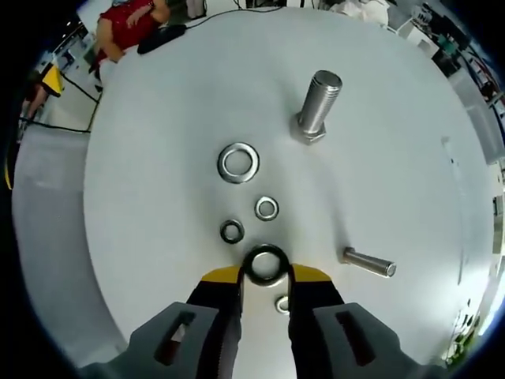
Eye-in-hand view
Using the camera axes x right, y up, z backward, what are the x, y, z coordinates of the small washers in cm?
(0.1, -1.3, -13.4)

Report x, y, z in cm for the large washer, relative to the camera, with axes x right, y up, z backward.
(0.6, -4.6, -12.6)

